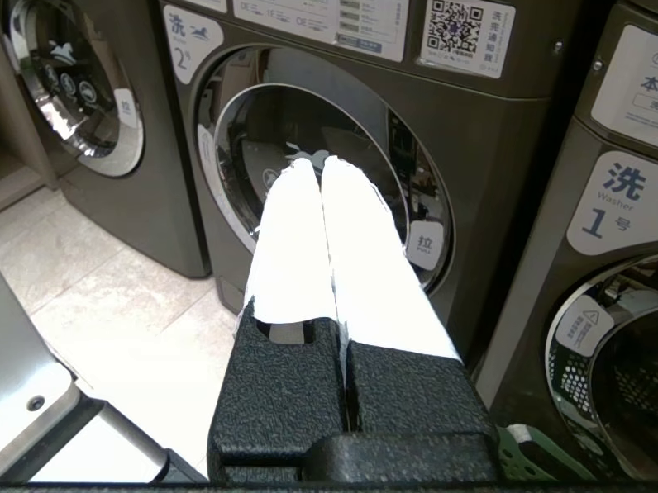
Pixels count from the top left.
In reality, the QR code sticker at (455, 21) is 6.0 cm wide.
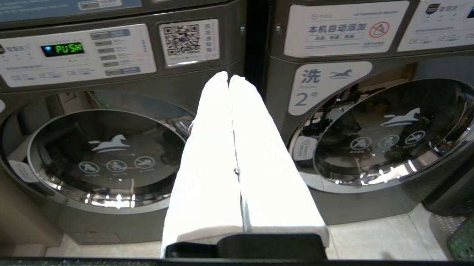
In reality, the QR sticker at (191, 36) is 10.1 cm wide.
